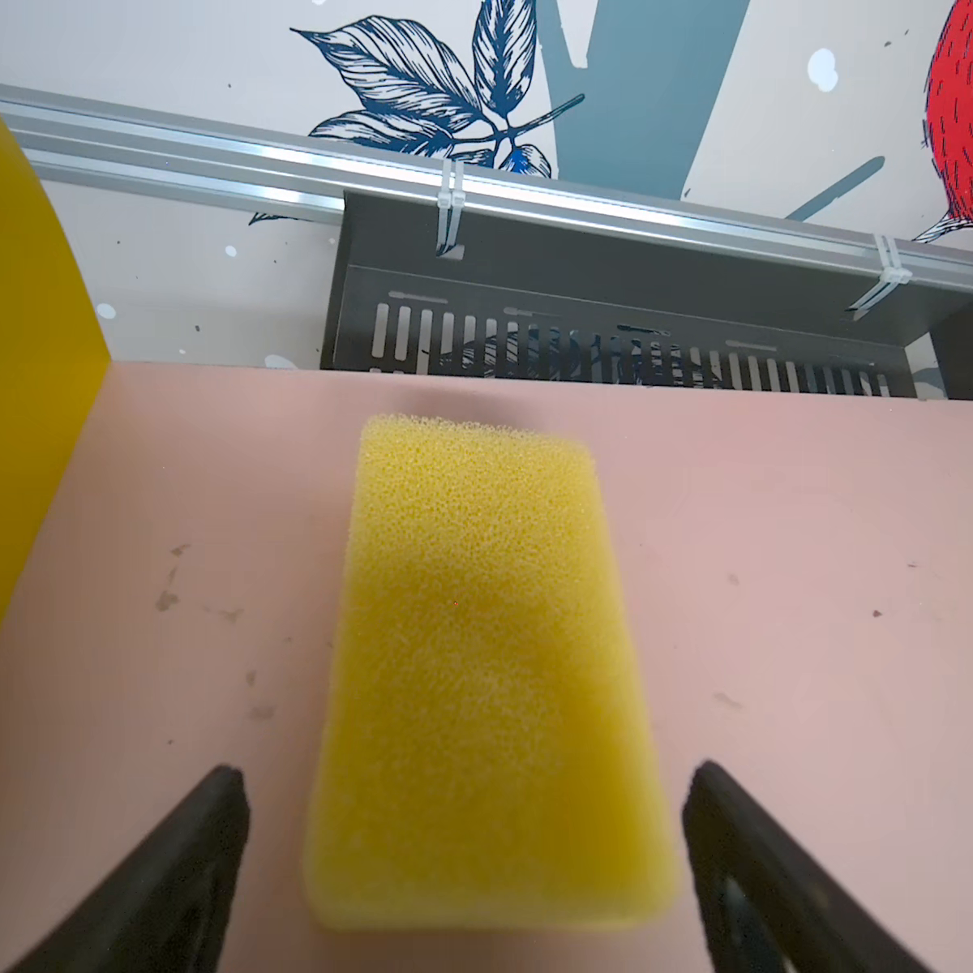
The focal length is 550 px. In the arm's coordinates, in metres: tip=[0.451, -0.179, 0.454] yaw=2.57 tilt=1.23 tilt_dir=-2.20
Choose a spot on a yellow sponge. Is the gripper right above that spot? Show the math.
Yellow sponge: pixel (478, 657)
Spot straight below the gripper: (448, 807)
Gap right in the picture: about 0.007 m
Gap up in the picture: about 0.027 m
Picture right, in the arm's axes = (cos(yaw), sin(yaw)) = (cos(2.57), sin(2.57)) = (-0.841, 0.541)
Picture up, in the arm's axes = (-sin(yaw), cos(yaw)) = (-0.541, -0.841)
Move = gap right * picture right + gap up * picture up = 0.007 * (-0.841, 0.541) + 0.027 * (-0.541, -0.841) = (-0.020, -0.019) m
Goal = tip + move = (0.451, -0.179) + (-0.020, -0.019) = (0.431, -0.198) m
Length of the move = sqrt((-0.020)^2 + (-0.019)^2) = 0.028 m
Lined up (within 0.02 m)? 0.028 >= 0.02, so no
